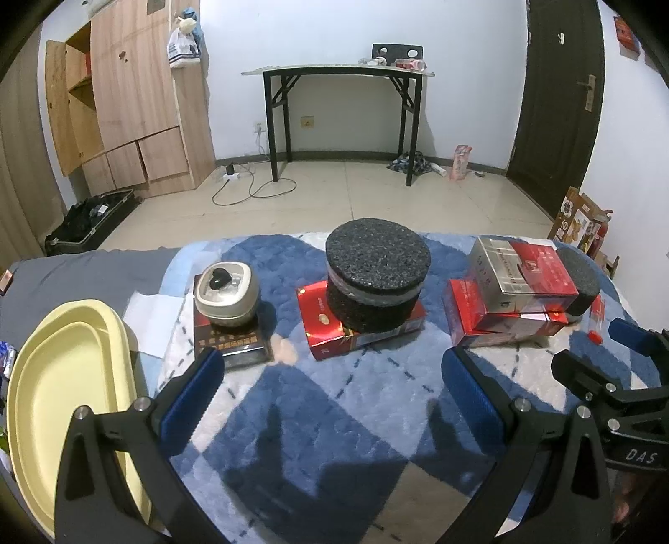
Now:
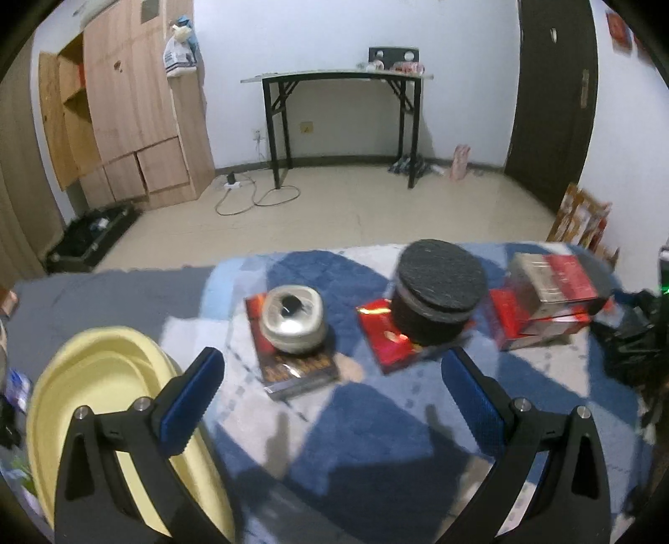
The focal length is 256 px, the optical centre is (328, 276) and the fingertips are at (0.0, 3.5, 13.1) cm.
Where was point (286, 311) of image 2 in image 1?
[215, 284]
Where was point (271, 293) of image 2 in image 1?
[209, 268]
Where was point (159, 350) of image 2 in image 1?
[116, 319]
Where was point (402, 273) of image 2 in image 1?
[329, 251]
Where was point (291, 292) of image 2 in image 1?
[223, 266]
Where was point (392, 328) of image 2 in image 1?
[326, 311]
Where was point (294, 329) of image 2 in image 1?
[222, 301]
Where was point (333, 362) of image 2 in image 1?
[269, 342]
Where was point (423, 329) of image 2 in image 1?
[353, 312]
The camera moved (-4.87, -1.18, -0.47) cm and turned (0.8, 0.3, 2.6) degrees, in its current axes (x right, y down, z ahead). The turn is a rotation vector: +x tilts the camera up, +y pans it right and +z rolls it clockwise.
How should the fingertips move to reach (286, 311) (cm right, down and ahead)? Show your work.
Match in image 1: (215, 284)
Lens distortion: too large to triangulate
Estimated depth ≈ 16.4 cm
Right of the camera = (x - centre x) × depth / focal length = (286 - 328) × 16.4 / 256 = -2.7 cm
Down from the camera = (y - centre y) × depth / focal length = (311 - 276) × 16.4 / 256 = 2.2 cm
Offset = (right, down, depth) - fingertips = (-2.7, 2.2, 16.4) - (0.0, 3.5, 13.1) = (-2.7, -1.3, 3.3) cm
Would closing now pinch that exact spot? no
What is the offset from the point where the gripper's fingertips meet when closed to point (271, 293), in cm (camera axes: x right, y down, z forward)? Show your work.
Match in image 1: (209, 268)
Lens distortion: too large to triangulate
Estimated depth ≈ 17.8 cm
Right of the camera = (x - centre x) × depth / focal length = (271 - 328) × 17.8 / 256 = -4.0 cm
Down from the camera = (y - centre y) × depth / focal length = (293 - 276) × 17.8 / 256 = 1.2 cm
Offset = (right, down, depth) - fingertips = (-4.0, 1.2, 17.8) - (0.0, 3.5, 13.1) = (-4.0, -2.3, 4.7) cm
Would closing now pinch that exact spot? no
